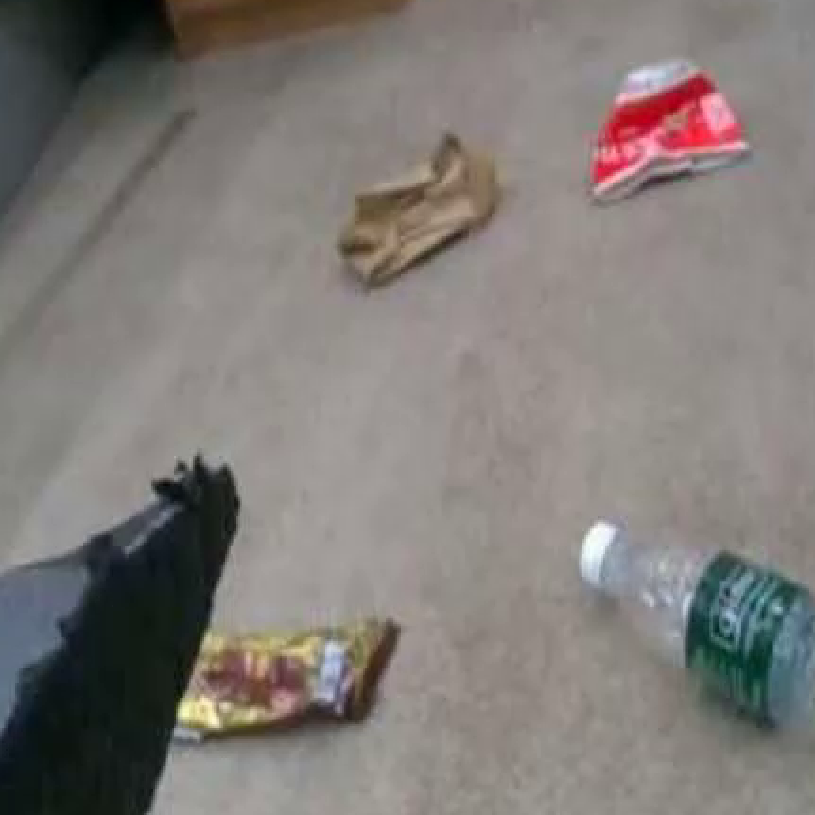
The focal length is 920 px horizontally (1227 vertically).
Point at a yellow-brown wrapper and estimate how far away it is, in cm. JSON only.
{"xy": [282, 674], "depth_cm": 62.5}
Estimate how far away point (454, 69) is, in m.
1.291
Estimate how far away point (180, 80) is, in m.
1.501
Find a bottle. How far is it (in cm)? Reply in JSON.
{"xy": [736, 640], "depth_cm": 51.0}
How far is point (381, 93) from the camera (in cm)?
128.8
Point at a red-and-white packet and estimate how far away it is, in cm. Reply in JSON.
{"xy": [668, 129], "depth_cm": 97.2}
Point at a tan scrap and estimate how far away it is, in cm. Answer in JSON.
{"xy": [418, 208], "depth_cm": 95.5}
